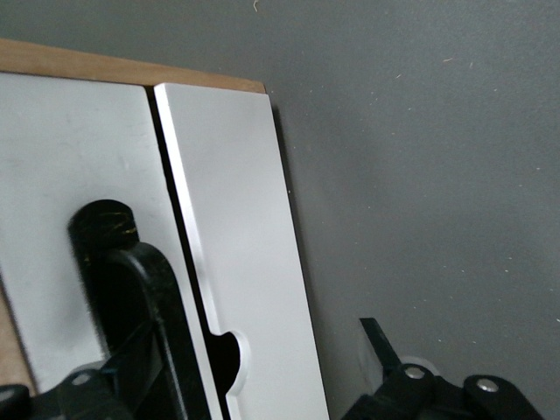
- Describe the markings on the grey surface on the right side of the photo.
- The grey surface is dotted with small pale specks.
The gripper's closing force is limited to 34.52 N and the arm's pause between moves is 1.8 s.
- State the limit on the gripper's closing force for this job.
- The gripper's closing force is limited to 34.52 N.
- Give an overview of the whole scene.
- Two white panels sit side by side with a dark gap between them, and a light brown wood-coloured edge runs along the top. A plain grey surface fills the right side. Black parts, some with metal screws, reach in from the bottom of the view.
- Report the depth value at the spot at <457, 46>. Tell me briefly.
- Around 195 millimetres.
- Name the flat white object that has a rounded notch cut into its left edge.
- A white panel
